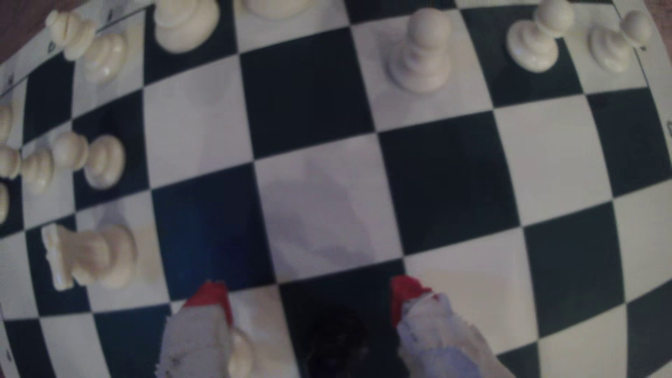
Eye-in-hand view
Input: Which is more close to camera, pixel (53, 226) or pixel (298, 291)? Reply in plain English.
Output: Pixel (53, 226) is in front.
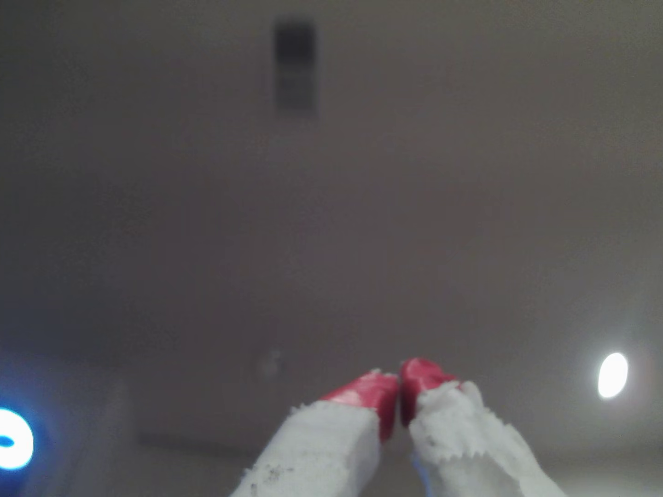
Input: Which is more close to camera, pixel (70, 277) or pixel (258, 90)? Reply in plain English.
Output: Pixel (258, 90) is in front.
